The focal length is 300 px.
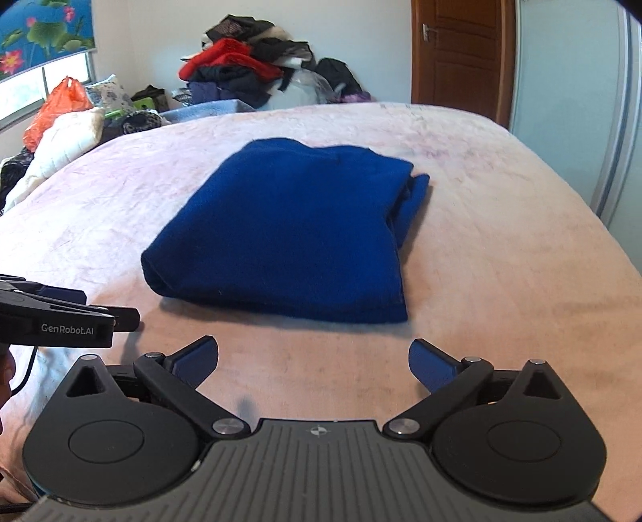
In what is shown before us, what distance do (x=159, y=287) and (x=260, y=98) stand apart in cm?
185.8

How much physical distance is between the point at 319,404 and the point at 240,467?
4.52 inches

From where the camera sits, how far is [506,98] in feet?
3.306

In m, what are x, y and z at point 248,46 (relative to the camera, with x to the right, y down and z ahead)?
(-0.462, -1.446, 1.519)

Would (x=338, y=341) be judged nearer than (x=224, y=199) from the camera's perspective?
Yes

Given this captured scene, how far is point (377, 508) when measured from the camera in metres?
0.035

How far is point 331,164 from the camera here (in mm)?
302

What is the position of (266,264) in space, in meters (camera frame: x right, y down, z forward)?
(-0.036, -0.003, 0.200)

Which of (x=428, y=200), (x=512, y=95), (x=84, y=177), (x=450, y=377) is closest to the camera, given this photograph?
(x=450, y=377)

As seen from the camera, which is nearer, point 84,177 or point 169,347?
point 169,347

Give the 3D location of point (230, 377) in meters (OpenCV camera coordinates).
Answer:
(-0.054, 0.066, 0.166)

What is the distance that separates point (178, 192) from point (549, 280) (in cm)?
44.2

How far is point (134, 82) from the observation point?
2.106m

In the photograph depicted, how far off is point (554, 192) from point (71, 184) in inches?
36.17

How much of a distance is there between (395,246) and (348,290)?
47mm

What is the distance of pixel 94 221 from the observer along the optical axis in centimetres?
34.3

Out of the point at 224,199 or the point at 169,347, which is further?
the point at 224,199

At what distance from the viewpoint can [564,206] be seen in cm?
28.5

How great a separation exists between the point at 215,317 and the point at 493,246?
0.797ft

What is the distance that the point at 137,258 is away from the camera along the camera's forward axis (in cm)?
26.5

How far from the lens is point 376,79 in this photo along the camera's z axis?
6.492ft

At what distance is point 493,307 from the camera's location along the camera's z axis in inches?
7.53

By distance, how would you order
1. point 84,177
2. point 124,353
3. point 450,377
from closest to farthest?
1. point 450,377
2. point 124,353
3. point 84,177
